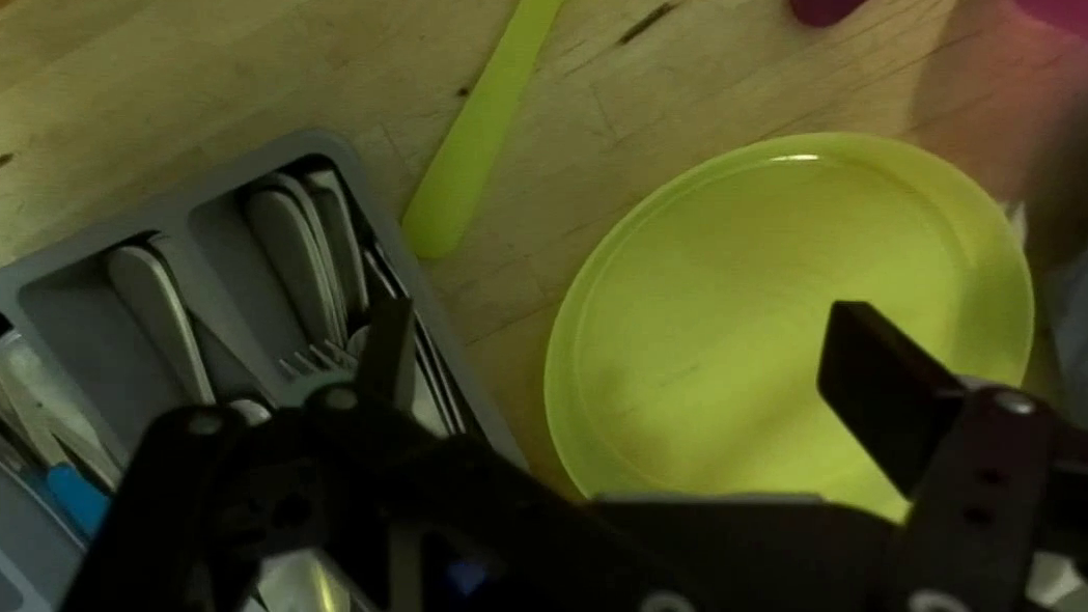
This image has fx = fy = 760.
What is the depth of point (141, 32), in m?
0.254
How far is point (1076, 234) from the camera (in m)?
0.295
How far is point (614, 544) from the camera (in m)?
0.077
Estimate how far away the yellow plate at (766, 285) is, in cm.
29.8
